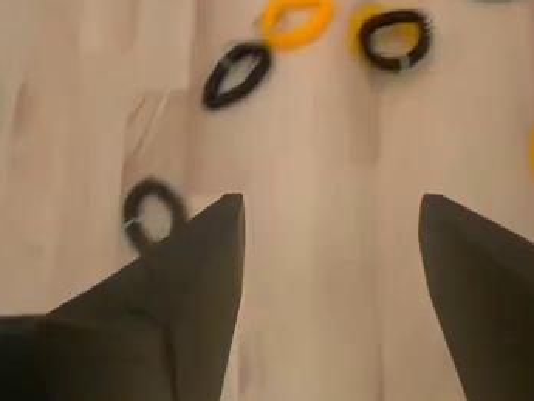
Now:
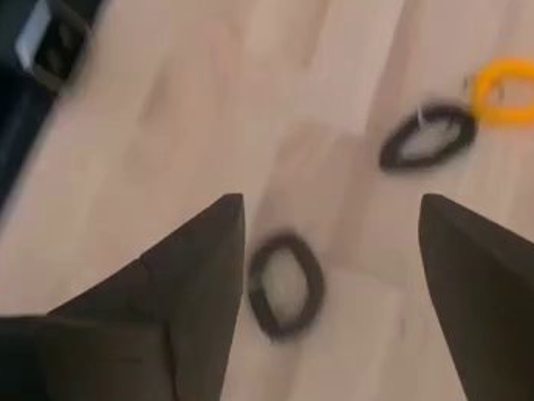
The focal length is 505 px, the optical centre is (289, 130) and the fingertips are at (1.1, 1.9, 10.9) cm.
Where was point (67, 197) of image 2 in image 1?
out of view
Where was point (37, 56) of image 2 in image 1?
out of view
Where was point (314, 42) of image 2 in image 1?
[135, 27]
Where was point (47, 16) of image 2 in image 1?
out of view
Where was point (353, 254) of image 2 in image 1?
[202, 180]
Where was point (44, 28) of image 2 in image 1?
out of view
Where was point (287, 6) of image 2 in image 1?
[107, 5]
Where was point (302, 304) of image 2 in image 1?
[172, 228]
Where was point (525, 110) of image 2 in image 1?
[305, 30]
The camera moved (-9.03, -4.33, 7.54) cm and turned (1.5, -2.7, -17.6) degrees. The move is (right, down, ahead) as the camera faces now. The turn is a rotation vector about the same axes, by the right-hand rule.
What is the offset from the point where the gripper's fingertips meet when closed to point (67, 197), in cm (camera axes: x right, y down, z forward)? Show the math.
Match in image 1: out of view, so can't triangulate
Depth ≈ 30.1 cm
Right of the camera ≈ -13.4 cm
Down from the camera ≈ 4.0 cm
Offset = (right, down, depth) - fingertips = (-13.4, 4.0, 30.1) - (1.1, 1.9, 10.9) = (-14.5, 2.1, 19.2) cm
Between the fingers? no
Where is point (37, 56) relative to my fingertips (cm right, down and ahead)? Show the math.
Match in image 1: out of view, so can't triangulate
Depth ≈ 28.5 cm
Right of the camera = (x - centre x) × depth / focal length = (37 - 289) × 28.5 / 505 = -14.2 cm
Down from the camera = (y - centre y) × depth / focal length = (56 - 130) × 28.5 / 505 = -4.2 cm
Offset = (right, down, depth) - fingertips = (-14.2, -4.2, 28.5) - (1.1, 1.9, 10.9) = (-15.3, -6.1, 17.6) cm
Between the fingers? no
